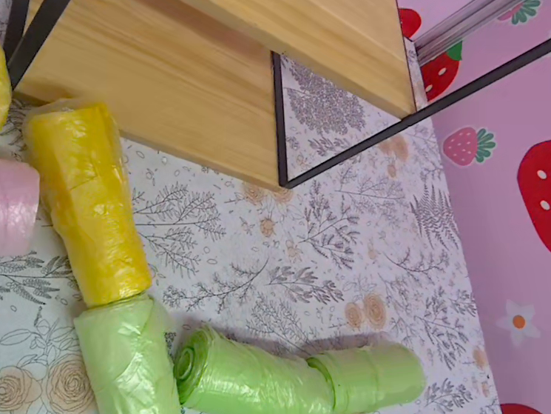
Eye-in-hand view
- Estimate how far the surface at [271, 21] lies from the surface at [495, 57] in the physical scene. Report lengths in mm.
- 615 mm
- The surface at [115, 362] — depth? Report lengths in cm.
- 32.9 cm
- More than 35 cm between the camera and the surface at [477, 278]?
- yes
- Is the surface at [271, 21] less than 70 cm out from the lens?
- yes
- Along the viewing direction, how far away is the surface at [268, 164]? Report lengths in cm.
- 52.0 cm
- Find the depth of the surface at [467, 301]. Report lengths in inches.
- 28.2 in
